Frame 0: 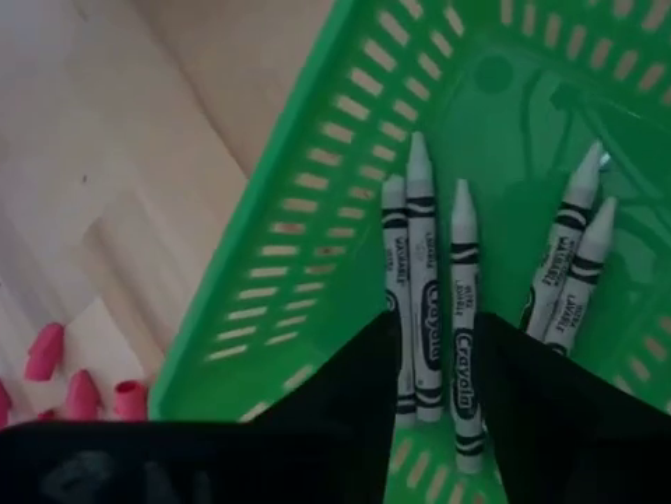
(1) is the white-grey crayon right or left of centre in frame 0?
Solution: Right.
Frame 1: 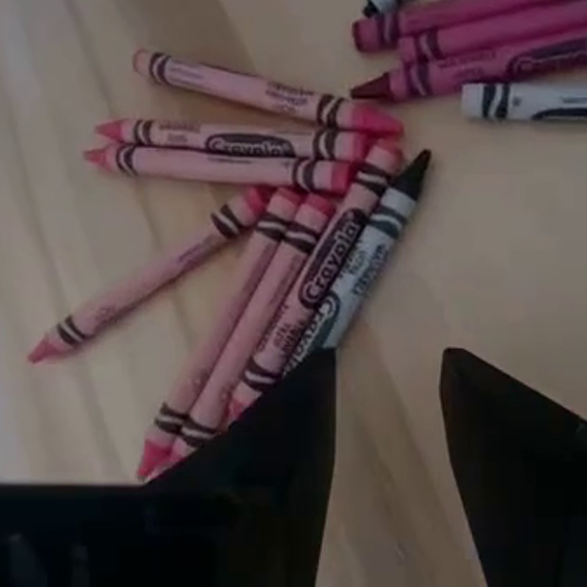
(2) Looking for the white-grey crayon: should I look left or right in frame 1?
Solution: Right.
